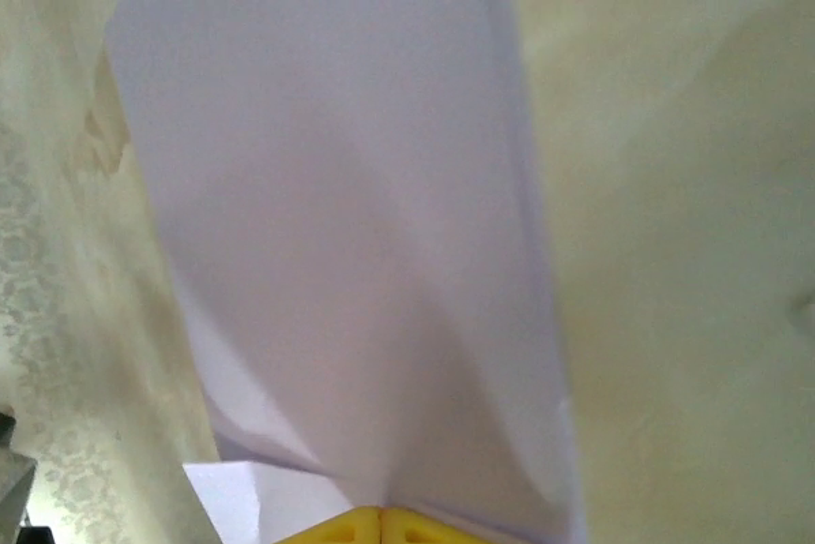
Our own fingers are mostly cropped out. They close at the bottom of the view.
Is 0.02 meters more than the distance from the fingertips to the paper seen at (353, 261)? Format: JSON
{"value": false}
